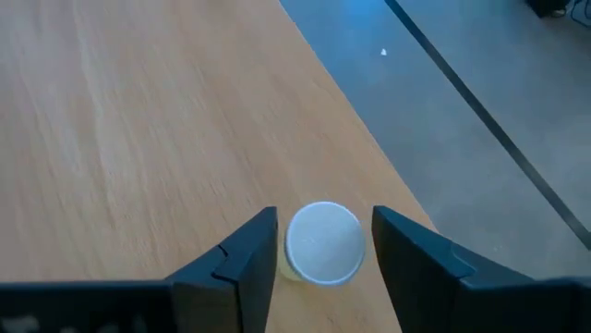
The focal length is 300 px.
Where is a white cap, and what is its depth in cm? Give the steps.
Location: (325, 237)
Opposite edges: (324, 202), (324, 285)
Size in pixels = 285 - 202 = 83 px
Actual size ≈ 2.6 cm
Distance = focal length × actual size / size in pixels = 300 × 2.6 / 83 = 9.4 cm
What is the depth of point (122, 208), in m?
0.14
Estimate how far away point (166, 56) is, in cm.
17.7
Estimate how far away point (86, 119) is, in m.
0.15
